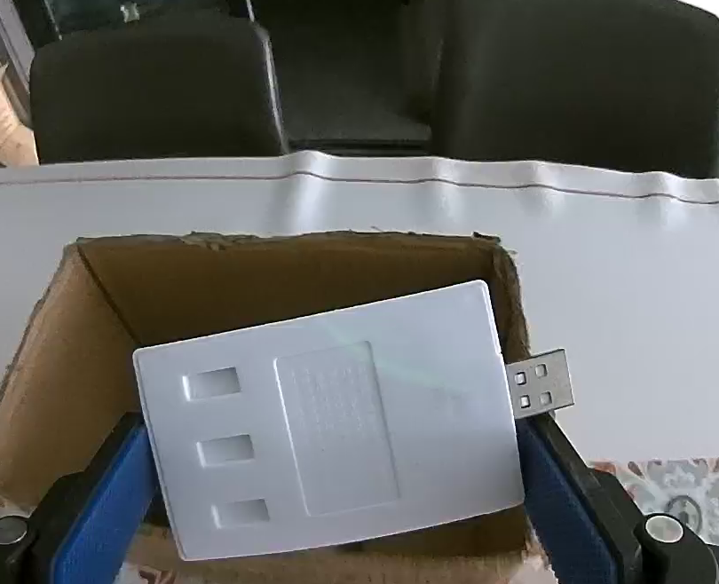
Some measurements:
Depth estimate for point (422, 93), please. Measure in inches. No need to be exact. Tell me briefly.
Depth: 64 inches.

Please tell me whether point (569, 284) or point (204, 479) is farther from the camera. Tell me briefly.
That would be point (569, 284).

Depth comparison between point (488, 506) and point (682, 332): which is farther? Tell me briefly.
Probably point (682, 332).

What's the distance to point (150, 16) from the camera position? Measure in inches. No need to be exact. Tell me briefly.
Point (150, 16) sits about 54 inches away.

For this image, determine the depth of point (264, 388). Measure in inches. No need to be exact. Tell me briefly.
The depth is 4 inches.

